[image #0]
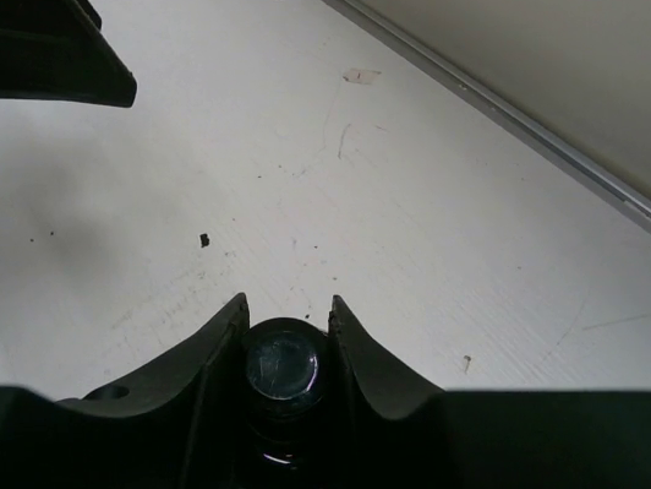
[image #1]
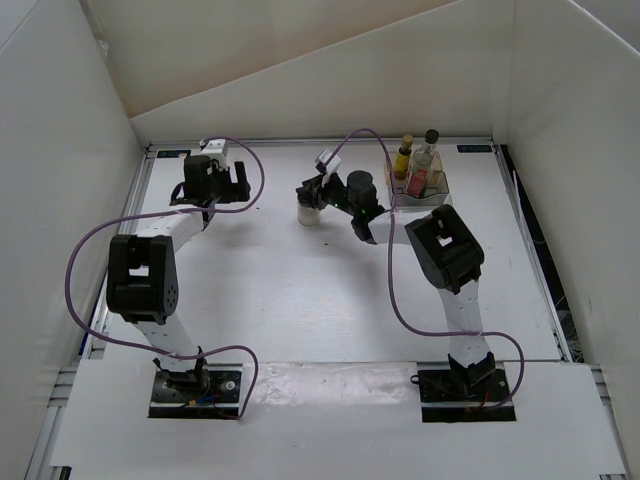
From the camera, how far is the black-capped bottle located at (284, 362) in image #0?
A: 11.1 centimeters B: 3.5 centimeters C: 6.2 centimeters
A
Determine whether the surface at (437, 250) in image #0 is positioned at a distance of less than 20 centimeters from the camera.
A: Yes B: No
B
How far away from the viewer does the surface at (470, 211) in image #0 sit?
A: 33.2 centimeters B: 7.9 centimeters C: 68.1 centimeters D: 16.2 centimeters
A
